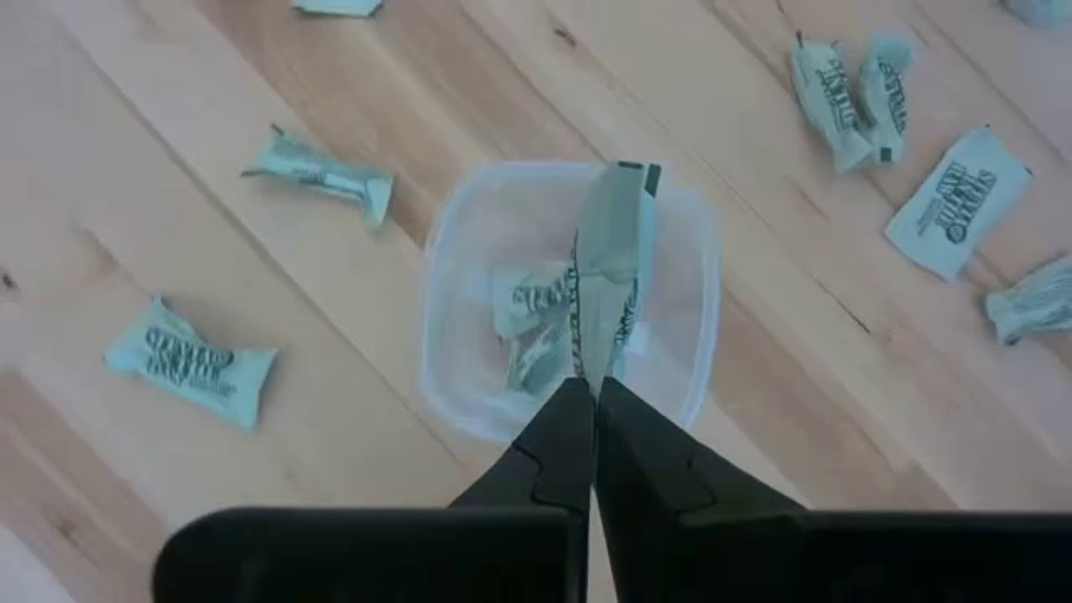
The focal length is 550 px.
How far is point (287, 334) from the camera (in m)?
0.21
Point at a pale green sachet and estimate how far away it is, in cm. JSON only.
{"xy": [974, 186], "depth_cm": 22.8}
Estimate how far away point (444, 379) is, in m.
0.21
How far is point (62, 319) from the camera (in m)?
0.20
